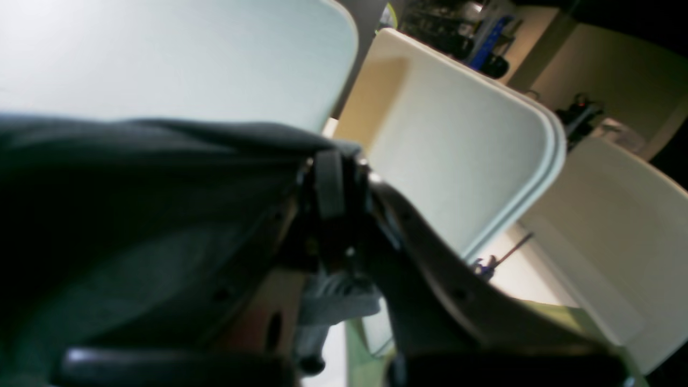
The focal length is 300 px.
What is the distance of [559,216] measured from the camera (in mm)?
1127

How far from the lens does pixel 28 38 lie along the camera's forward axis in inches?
17.92

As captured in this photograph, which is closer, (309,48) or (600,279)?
(309,48)

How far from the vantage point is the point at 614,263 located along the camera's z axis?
0.975 m

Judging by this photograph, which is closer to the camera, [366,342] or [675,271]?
[366,342]

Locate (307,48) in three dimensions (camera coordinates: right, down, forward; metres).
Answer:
(-0.064, -0.248, 0.501)

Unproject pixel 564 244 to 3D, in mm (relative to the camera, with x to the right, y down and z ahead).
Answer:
(828, 193, 1108)

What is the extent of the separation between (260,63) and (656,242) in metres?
1.233

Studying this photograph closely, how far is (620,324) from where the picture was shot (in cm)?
93.9

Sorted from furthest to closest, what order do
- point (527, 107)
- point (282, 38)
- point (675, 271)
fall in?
point (675, 271), point (282, 38), point (527, 107)

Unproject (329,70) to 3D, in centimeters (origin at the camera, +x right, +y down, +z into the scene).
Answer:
(-2.7, -21.8, 52.2)

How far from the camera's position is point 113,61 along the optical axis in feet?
1.582

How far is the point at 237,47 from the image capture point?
0.491 meters

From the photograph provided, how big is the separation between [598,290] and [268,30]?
127.6 cm

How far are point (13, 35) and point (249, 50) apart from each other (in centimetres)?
36.4

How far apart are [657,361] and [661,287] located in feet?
0.712

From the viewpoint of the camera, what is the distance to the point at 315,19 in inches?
19.00

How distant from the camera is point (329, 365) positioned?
1.599ft

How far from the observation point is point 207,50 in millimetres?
489

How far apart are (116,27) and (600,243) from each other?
4.699 ft

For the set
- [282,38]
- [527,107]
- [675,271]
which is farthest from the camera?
[675,271]

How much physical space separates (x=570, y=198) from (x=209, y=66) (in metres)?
1.256

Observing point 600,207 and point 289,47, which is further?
point 600,207
